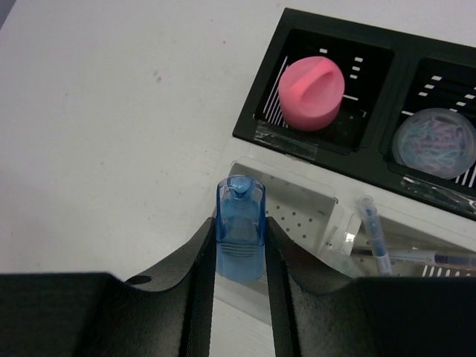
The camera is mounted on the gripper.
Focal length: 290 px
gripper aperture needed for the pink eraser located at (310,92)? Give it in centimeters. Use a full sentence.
The pink eraser located at (310,92) has a width of 4.1 centimeters.

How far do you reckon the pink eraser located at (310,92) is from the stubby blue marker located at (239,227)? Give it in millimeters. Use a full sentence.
As the crow flies, the pink eraser located at (310,92) to the stubby blue marker located at (239,227) is 95 millimeters.

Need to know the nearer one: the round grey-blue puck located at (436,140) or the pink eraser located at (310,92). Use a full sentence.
Of the round grey-blue puck located at (436,140) and the pink eraser located at (310,92), nearest the camera position is the pink eraser.

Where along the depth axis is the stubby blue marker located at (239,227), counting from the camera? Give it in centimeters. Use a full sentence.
Measured from the camera, the stubby blue marker located at (239,227) is 14.4 centimeters away.

